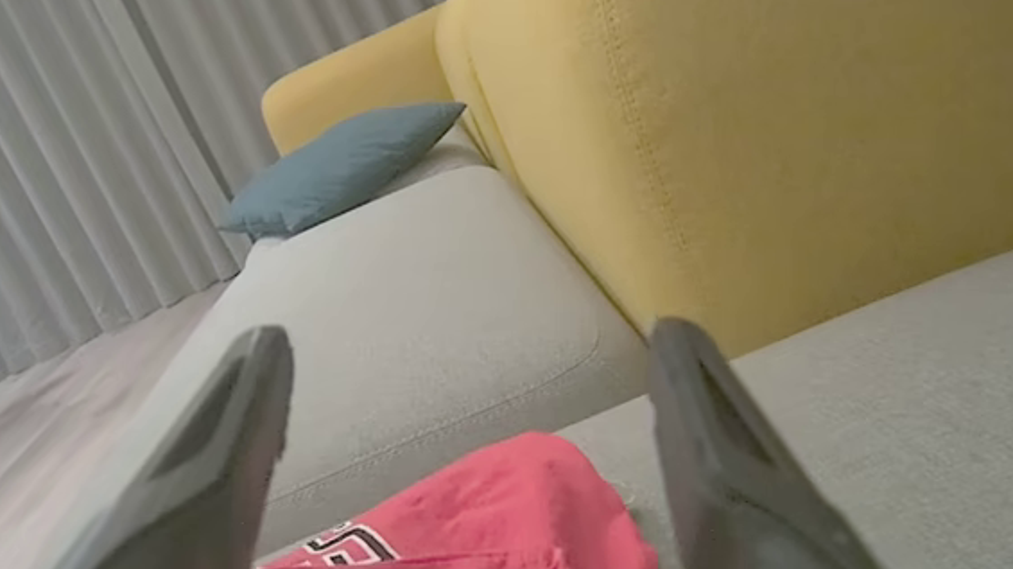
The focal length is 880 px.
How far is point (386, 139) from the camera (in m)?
1.825
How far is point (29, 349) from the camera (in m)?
3.938
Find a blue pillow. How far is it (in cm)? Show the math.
Position in the image: (373, 144)
Opposite edges: (239, 231), (449, 102)
Size in the image = √((449 − 239)² + (231 − 102)²) = 246 px
Real size ≈ 51.7 cm
Distance = focal length × real size / size in the image = 880 × 51.7 / 246 = 184.9 cm
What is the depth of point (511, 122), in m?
1.234
